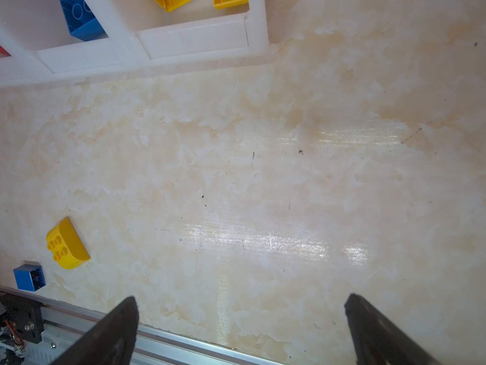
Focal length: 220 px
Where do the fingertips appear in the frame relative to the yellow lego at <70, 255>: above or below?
below
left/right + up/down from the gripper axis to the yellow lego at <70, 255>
22.7 cm left, then 12.2 cm down
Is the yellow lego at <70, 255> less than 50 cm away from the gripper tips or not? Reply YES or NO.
YES
